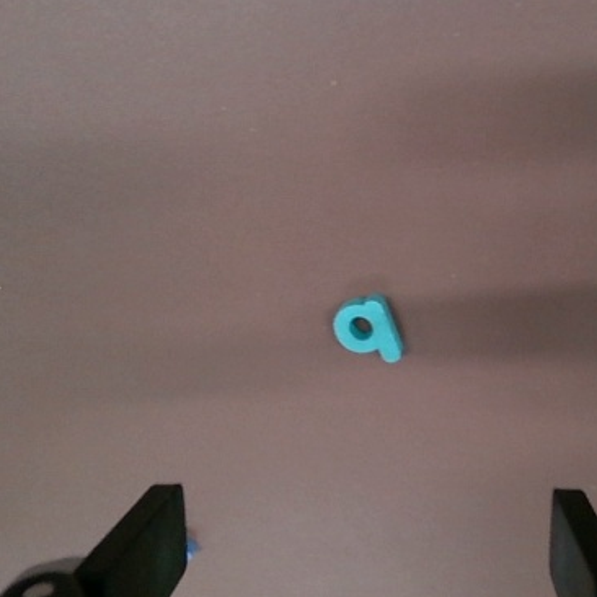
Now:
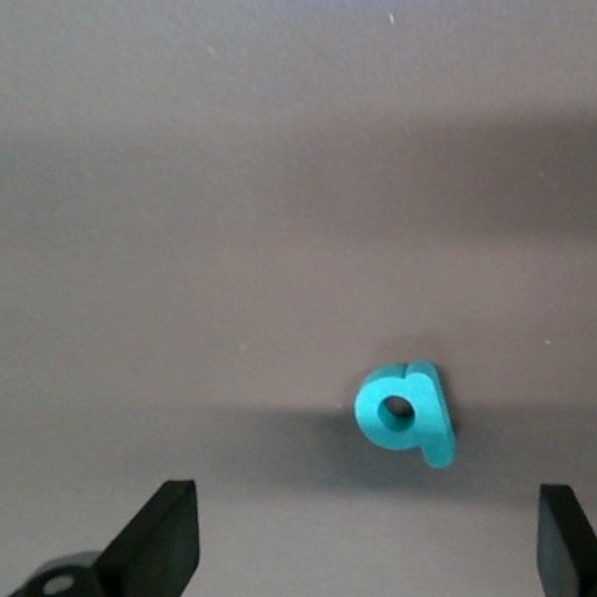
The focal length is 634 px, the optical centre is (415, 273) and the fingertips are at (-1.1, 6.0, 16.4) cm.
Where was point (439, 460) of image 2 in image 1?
[392, 357]
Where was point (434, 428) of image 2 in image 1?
[385, 335]
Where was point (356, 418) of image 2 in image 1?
[334, 332]
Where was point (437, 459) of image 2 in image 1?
[391, 356]
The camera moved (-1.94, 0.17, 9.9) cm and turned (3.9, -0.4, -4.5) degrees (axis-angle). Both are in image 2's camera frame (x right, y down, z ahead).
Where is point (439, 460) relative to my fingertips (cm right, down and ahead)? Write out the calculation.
Same point in image 1: (392, 357)
Lens distortion: small
Without the rotation = (392, 357) rotated by (-3.9, 0.4, 4.5) degrees = (388, 399)
Shift in y = 399 - 460 = -61 px
Pixels from centre = 399 - 273 = 126 px
Depth = (focal length × move down - pixels from centre × move ahead) / shift = (634 × 0.17 - 126 × 9.9) / (-61) = (107.78 - 1247.4) / (-61) = -1139.62 / (-61) = 18.7 cm
Right of the camera = (x - centre x) × depth / focal length = (439 - 415) × 18.7 / 634 = 0.7 cm
Down from the camera = (y - centre y) × depth / focal length = (460 - 273) × 18.7 / 634 = 5.5 cm
From the fingertips = (right, down, depth) - fingertips = (0.7, 5.5, 18.7) - (-1.1, 6.0, 16.4) = (1.8, -0.5, 2.3) cm
Would closing now pinch that exact spot? no
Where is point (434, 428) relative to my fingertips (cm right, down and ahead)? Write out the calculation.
Same point in image 1: (385, 335)
Lens distortion: small
Without the rotation = (385, 335) rotated by (-3.9, 0.4, 4.5) degrees = (383, 376)
Shift in y = 376 - 428 = -52 px
Pixels from centre = 376 - 273 = 103 px
Depth = (focal length × move down - pixels from centre × move ahead) / shift = (634 × 0.17 - 103 × 9.9) / (-52) = (107.78 - 1019.7) / (-52) = -911.92 / (-52) = 17.5 cm
Right of the camera = (x - centre x) × depth / focal length = (434 - 415) × 17.5 / 634 = 0.5 cm
Down from the camera = (y - centre y) × depth / focal length = (428 - 273) × 17.5 / 634 = 4.3 cm
From the fingertips = (right, down, depth) - fingertips = (0.5, 4.3, 17.5) - (-1.1, 6.0, 16.4) = (1.6, -1.7, 1.1) cm
Would closing now pinch that exact spot? maybe
